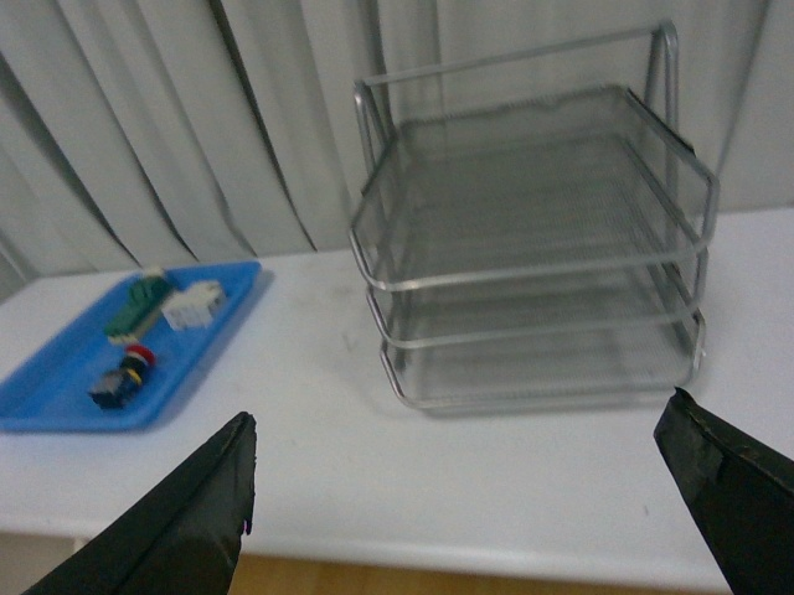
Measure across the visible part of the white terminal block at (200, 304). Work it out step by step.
Real span ~ 9.0 cm
Edges: (167, 321), (223, 293)
Span in the image = sqrt((223 - 167)**2 + (321 - 293)**2) = 63 px
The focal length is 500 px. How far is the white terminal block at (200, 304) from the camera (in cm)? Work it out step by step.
Depth = focal length * real span / span in the image = 500 * 9.0 / 63 = 71.4 cm
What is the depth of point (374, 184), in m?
0.470
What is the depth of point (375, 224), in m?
0.463
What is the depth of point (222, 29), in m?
0.609
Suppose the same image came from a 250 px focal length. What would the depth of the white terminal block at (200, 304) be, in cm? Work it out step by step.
Depth = focal length * real span / span in the image = 250 * 9.0 / 63 = 35.7 cm
